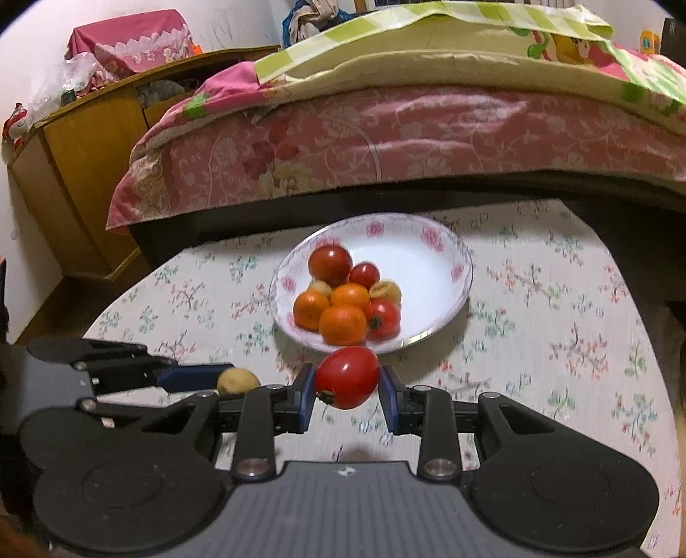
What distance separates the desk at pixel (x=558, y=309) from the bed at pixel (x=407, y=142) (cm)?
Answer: ~22.5 cm.
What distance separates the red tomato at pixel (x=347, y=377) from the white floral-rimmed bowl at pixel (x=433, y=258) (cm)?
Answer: ~20.3 cm.
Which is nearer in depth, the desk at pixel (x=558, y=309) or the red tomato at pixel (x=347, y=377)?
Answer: The red tomato.
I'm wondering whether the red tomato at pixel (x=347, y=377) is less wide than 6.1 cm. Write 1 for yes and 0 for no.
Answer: 1
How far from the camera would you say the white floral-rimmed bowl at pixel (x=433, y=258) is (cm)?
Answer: ~30.2 cm.
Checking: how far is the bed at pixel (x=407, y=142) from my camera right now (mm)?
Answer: ~306 mm.
